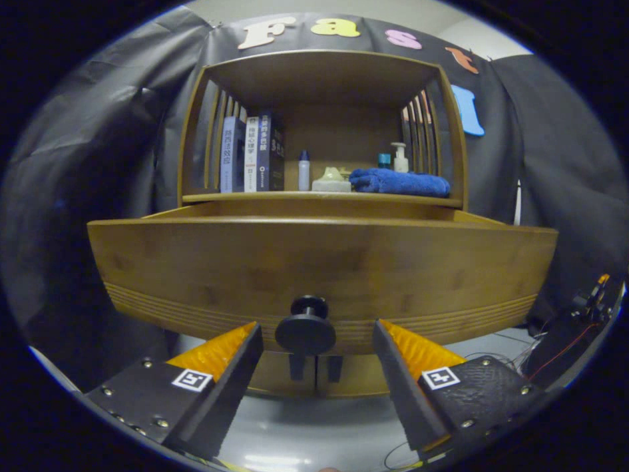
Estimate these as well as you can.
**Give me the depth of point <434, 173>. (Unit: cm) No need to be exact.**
47 centimeters or so.

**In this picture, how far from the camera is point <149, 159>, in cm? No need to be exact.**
56 centimeters, roughly.

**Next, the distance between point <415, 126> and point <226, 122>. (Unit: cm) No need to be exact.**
Around 53 centimeters.

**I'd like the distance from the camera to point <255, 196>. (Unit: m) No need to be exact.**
Maybe 0.36 meters.

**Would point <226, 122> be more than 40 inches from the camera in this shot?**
No

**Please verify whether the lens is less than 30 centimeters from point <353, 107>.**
No

